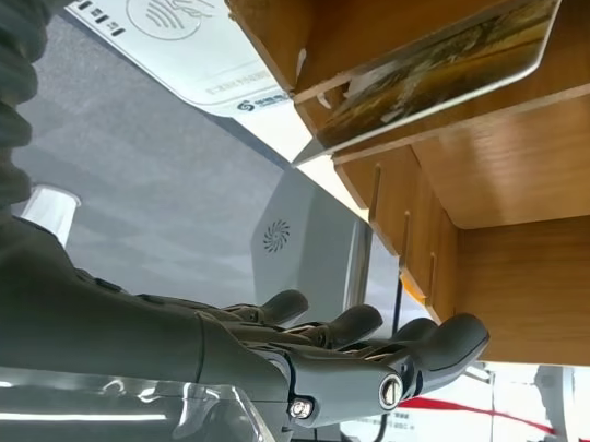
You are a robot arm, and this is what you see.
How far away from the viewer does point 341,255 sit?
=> Approximately 126.1cm
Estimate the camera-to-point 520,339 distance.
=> Approximately 18.1cm
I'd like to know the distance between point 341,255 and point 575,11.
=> Approximately 116.1cm
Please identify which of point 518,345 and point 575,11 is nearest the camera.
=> Point 575,11
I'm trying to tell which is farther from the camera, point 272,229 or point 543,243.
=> Point 272,229
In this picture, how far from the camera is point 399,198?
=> Approximately 18.2cm
